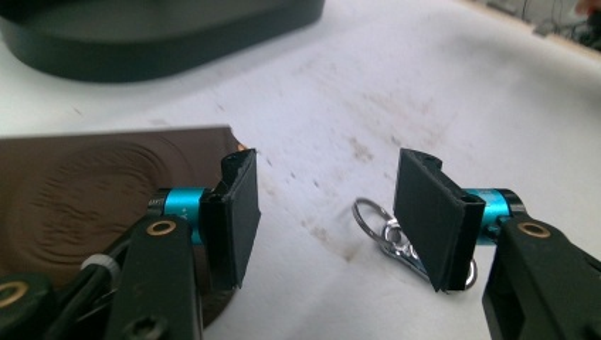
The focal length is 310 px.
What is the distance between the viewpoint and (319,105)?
227 mm

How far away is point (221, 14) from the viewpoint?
293 millimetres

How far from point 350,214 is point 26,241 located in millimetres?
134

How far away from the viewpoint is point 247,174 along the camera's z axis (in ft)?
0.307

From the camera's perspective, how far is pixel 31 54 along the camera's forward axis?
0.187 m

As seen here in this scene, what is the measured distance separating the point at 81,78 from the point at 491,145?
291mm

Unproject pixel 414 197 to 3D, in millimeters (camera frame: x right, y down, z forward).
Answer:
(36, 9, 98)

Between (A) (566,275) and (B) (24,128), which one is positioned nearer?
(A) (566,275)

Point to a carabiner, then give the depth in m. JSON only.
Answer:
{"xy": [386, 234], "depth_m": 0.161}

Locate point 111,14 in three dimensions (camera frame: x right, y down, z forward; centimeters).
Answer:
(-15.9, -13.0, 25.6)

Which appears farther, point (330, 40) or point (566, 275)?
point (330, 40)

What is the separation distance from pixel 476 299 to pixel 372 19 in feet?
1.044

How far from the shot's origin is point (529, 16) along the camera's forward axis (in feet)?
8.646

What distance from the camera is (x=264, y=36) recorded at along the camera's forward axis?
0.267m

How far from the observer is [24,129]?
0.537 feet

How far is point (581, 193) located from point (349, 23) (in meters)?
0.260

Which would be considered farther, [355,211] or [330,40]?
[330,40]

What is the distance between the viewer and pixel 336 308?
0.133 m
